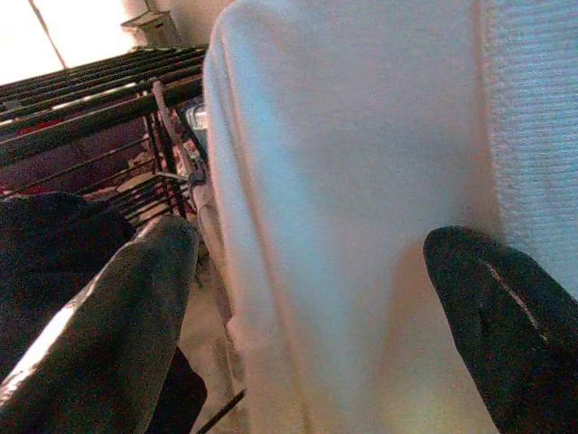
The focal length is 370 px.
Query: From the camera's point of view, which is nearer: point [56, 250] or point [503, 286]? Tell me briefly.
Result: The nearer one is point [503, 286].
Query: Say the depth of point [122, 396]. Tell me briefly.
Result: Approximately 60 mm.
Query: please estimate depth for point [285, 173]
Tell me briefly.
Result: About 121 mm.
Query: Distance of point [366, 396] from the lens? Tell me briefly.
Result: Looks like 145 mm.
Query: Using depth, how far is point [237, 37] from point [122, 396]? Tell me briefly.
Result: ~96 mm
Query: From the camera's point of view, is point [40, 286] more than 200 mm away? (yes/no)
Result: yes
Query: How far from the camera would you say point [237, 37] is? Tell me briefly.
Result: About 107 mm.
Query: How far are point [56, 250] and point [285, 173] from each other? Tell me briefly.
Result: Just about 364 mm.
